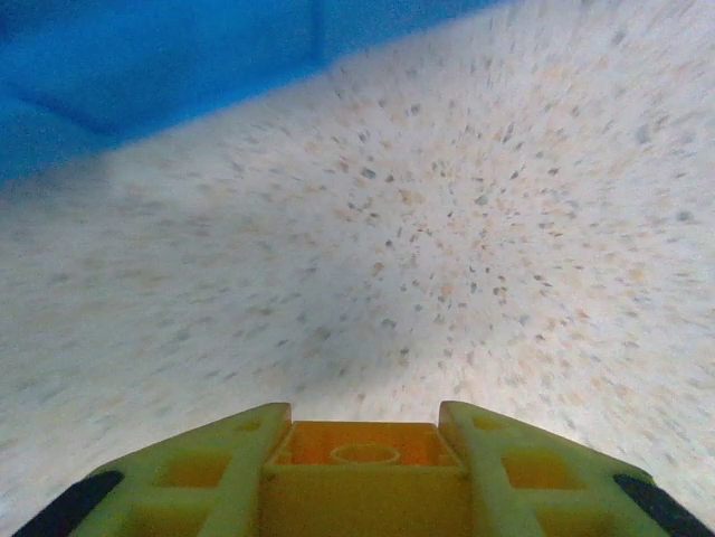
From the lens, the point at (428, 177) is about 0.15 meters away.
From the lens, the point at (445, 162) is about 0.15 meters away.
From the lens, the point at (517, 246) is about 0.15 meters away.
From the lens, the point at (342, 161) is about 0.15 meters away.
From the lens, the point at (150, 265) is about 0.15 meters away.
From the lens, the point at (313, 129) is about 0.15 meters away.
